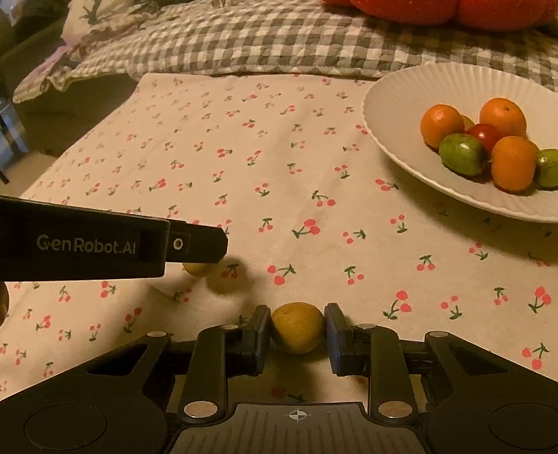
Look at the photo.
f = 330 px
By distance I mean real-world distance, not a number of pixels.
Going straight from the spot at pixel column 254, row 380 to the spot at pixel column 207, row 379 covers 9 cm.
Comparing the spot at pixel column 254, row 380 with the spot at pixel column 207, row 379, the object at greater depth is the spot at pixel column 254, row 380.
Of the spot at pixel column 434, row 97 and the spot at pixel column 435, row 166, the more remote from the camera is the spot at pixel column 434, row 97.
A straight line from the spot at pixel column 215, row 349 to the spot at pixel column 435, row 166 would be 18 cm long.
Along the camera's viewing axis, the spot at pixel column 266, row 10 is 41 cm out.
Of the two, the spot at pixel column 215, row 349 and the spot at pixel column 226, row 279, the farther is the spot at pixel column 226, row 279.
